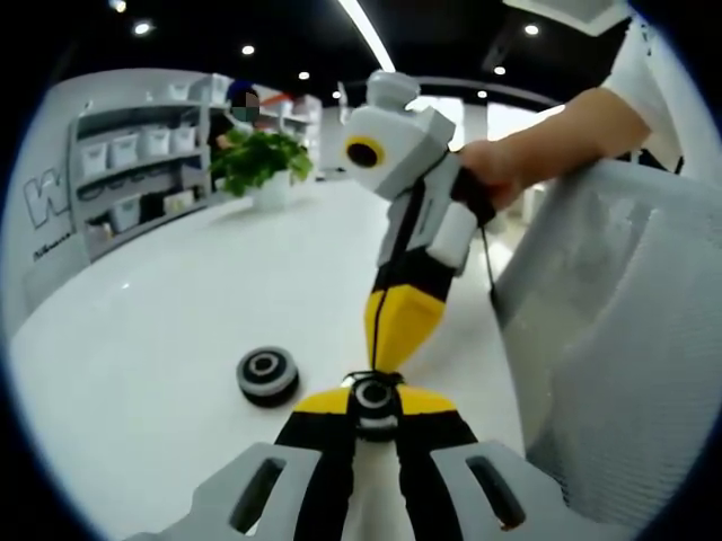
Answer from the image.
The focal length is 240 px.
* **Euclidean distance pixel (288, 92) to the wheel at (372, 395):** 4763 millimetres
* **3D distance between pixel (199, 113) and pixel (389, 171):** 2726 millimetres
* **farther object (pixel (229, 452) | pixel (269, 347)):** pixel (269, 347)
